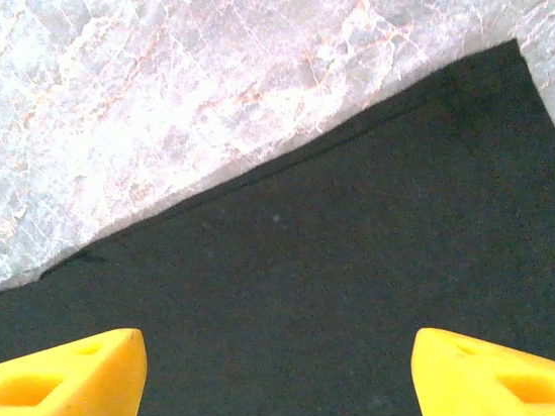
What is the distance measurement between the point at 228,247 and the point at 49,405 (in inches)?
4.79

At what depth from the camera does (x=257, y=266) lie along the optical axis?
0.584 feet

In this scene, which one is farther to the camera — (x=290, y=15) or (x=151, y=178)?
(x=151, y=178)

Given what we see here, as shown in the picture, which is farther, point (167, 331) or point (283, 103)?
point (167, 331)

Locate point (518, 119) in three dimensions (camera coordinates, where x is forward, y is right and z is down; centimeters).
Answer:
(12.7, 7.8, -2.9)

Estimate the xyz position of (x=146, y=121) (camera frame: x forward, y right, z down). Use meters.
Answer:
(0.181, -0.061, -0.040)

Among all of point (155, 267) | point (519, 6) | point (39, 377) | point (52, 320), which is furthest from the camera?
point (52, 320)

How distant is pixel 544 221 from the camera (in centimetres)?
13.3

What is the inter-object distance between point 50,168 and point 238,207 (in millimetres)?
113

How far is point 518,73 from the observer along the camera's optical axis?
123 millimetres

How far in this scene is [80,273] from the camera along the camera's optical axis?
0.722ft

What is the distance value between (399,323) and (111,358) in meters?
0.118

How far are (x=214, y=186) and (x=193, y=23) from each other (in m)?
0.069

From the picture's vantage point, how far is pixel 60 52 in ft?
0.621

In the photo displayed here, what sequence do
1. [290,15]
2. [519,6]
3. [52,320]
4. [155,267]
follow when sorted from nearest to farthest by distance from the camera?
1. [519,6]
2. [290,15]
3. [155,267]
4. [52,320]

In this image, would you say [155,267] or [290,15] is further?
[155,267]

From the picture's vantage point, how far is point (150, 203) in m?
0.192

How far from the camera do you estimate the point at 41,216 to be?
0.727 feet

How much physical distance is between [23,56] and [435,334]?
22.5 cm

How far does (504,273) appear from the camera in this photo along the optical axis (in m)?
0.142

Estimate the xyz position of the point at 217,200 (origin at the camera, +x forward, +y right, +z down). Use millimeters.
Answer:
(177, -27, -3)

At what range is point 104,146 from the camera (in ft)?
0.635

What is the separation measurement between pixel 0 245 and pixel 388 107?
24.1 cm
